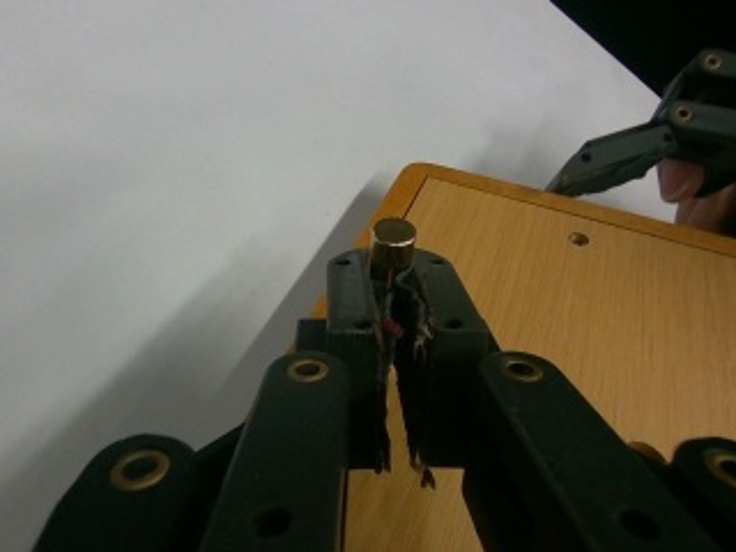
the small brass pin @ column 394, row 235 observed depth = 0.089 meters
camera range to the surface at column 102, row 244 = 0.122 meters
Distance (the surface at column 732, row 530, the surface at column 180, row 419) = 0.101 meters
